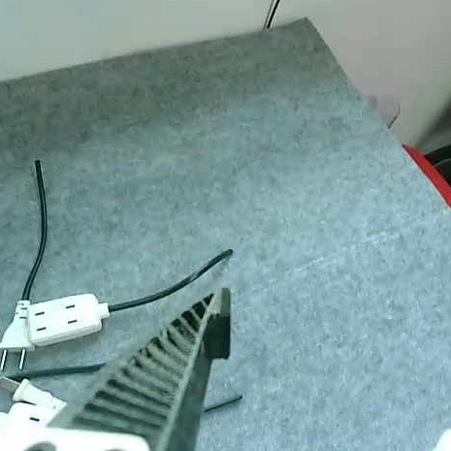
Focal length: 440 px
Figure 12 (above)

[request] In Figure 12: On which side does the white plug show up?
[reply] left
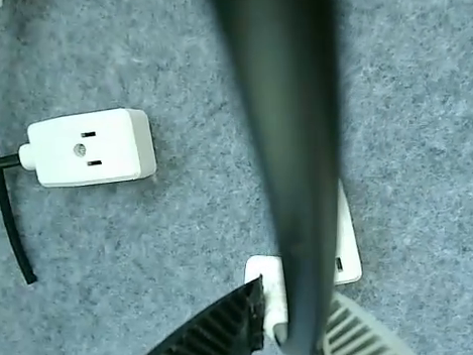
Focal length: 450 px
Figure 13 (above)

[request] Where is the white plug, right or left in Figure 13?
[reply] right
